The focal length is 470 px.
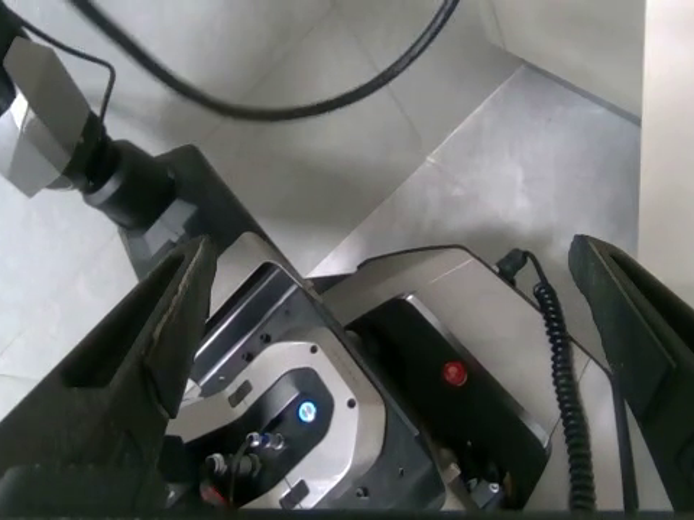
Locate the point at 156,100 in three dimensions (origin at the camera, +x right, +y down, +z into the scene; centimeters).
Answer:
(-26.7, -22.6, 67.8)

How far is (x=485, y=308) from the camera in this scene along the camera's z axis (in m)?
0.750

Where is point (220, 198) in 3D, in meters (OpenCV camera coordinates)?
(-0.178, -0.087, 0.681)

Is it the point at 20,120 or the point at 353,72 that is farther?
the point at 353,72

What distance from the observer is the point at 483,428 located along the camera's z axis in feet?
2.310

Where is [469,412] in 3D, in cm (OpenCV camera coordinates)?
(18.7, 23.2, 71.8)

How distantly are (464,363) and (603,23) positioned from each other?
509mm

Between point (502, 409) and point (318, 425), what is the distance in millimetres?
301

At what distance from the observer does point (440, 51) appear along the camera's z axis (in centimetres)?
81.2

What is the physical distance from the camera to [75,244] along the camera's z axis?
2.544 feet

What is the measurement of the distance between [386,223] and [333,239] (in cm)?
12.9

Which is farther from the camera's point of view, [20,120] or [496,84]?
[496,84]

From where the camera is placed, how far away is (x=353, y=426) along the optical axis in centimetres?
53.8

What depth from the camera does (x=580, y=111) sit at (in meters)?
0.845

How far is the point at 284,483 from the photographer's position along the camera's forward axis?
55.2 centimetres

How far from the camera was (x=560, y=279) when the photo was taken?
2.534 ft

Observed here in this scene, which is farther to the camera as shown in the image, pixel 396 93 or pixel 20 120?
pixel 396 93

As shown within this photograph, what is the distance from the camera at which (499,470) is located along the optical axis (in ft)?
2.238

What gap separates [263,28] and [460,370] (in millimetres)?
577

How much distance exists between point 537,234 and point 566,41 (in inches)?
12.18

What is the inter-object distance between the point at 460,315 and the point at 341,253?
393 mm
